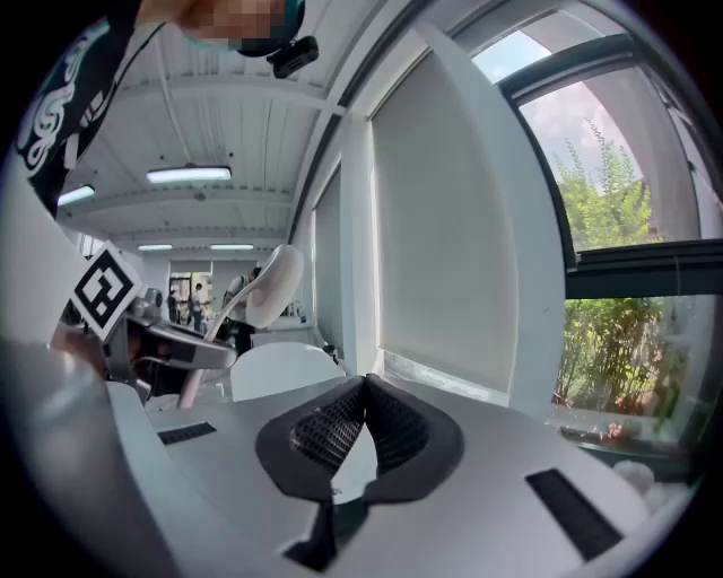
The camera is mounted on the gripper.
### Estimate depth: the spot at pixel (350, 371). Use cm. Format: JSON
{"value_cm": 113.2}

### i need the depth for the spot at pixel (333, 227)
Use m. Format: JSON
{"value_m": 1.857}

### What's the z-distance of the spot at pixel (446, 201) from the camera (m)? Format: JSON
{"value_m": 0.660}

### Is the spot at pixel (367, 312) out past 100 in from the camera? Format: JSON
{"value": false}

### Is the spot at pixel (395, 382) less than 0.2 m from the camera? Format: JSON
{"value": true}

